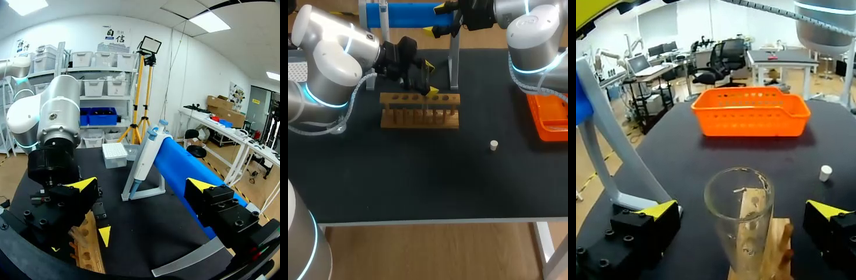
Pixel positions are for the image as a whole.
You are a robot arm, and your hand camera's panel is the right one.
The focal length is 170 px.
| depth excess of the surface at [732, 8] over the surface at [640, 184] (feet) | 11.5 |
| depth excess of the surface at [643, 69] over the surface at [802, 235] (feet) | 5.9 |
| depth excess of the surface at [752, 0] over the surface at [616, 201] (feet) | 10.8 |
